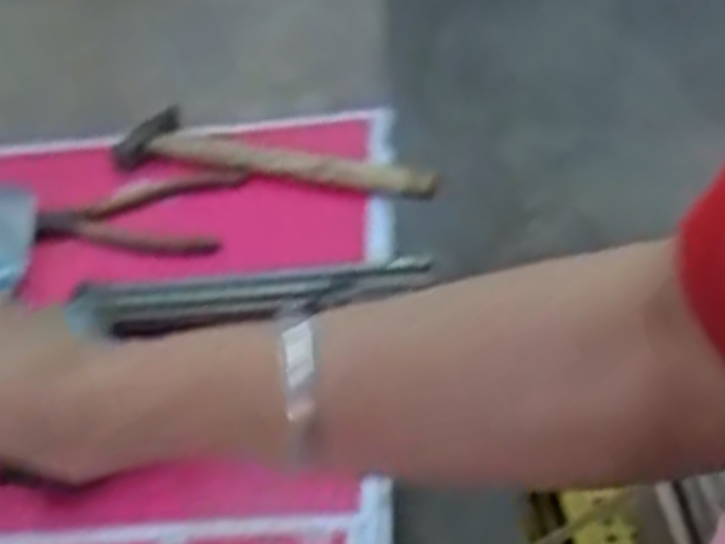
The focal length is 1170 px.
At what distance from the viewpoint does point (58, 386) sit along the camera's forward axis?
410 mm

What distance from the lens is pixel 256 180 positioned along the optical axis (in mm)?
822

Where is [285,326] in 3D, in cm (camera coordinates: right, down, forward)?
(-2.9, 2.1, 44.0)

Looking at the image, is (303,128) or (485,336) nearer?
(485,336)

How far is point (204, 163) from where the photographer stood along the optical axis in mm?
844

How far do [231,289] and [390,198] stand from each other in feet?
0.494

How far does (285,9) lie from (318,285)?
45.7 centimetres

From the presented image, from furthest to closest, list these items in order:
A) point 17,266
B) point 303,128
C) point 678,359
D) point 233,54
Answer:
point 233,54
point 303,128
point 17,266
point 678,359

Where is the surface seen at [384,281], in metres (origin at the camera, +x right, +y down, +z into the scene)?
(0.012, 0.005, 0.677)

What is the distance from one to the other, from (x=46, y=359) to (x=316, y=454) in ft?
0.339

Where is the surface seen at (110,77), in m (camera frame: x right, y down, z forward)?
(-0.214, -0.165, 0.986)

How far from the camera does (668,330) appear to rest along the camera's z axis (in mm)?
401

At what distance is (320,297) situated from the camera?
0.672m

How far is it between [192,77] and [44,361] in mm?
587

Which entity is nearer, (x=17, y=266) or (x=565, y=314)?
(x=565, y=314)

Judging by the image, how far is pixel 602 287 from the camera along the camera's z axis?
0.420 meters

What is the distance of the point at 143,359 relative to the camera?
1.397 feet

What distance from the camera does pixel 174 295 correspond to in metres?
0.677

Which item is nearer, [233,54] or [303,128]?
[303,128]

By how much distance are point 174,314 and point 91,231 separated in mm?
154

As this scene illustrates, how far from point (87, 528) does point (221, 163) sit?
13.74 inches

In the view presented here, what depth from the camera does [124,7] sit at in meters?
1.075

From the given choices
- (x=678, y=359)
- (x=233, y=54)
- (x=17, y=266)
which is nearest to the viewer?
(x=678, y=359)
